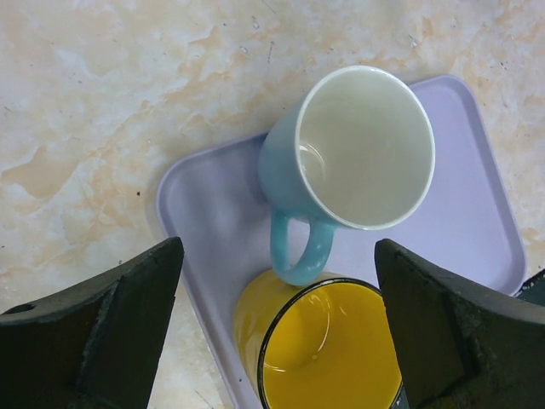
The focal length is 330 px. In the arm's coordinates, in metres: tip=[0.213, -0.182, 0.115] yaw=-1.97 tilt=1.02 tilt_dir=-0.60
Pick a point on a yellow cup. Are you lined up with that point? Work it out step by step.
Yellow cup: at (315, 344)
Going straight down, the gripper lands at: (239, 247)
Gap right in the picture ≈ 0.057 m
Gap up in the picture ≈ -0.073 m
Picture right, in the arm's axes = (cos(yaw), sin(yaw)) = (cos(-1.97), sin(-1.97)) = (-0.389, -0.921)
Picture up, in the arm's axes = (-sin(yaw), cos(yaw)) = (0.921, -0.389)
Move = gap right * picture right + gap up * picture up = 0.057 * (-0.389, -0.921) + (-0.073) * (0.921, -0.389) = (-0.089, -0.024) m
New position = tip + move = (0.213, -0.182) + (-0.089, -0.024) = (0.124, -0.206) m
Length of the move = sqrt((-0.089)^2 + (-0.024)^2) = 0.092 m
Lined up (within 0.02 m)? 0.092 >= 0.02, so no
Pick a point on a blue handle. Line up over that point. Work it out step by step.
Blue handle: at (311, 263)
Going straight down, the gripper lands at: (239, 247)
Gap right in the picture ≈ 0.020 m
Gap up in the picture ≈ -0.008 m
Picture right, in the arm's axes = (cos(yaw), sin(yaw)) = (cos(-1.97), sin(-1.97)) = (-0.389, -0.921)
Picture up, in the arm's axes = (-sin(yaw), cos(yaw)) = (0.921, -0.389)
Move = gap right * picture right + gap up * picture up = 0.020 * (-0.389, -0.921) + (-0.008) * (0.921, -0.389) = (-0.015, -0.015) m
New position = tip + move = (0.213, -0.182) + (-0.015, -0.015) = (0.198, -0.197) m
Length of the move = sqrt((-0.015)^2 + (-0.015)^2) = 0.021 m
Lined up to begin with (within 0.02 m)? 0.021 >= 0.02, so no
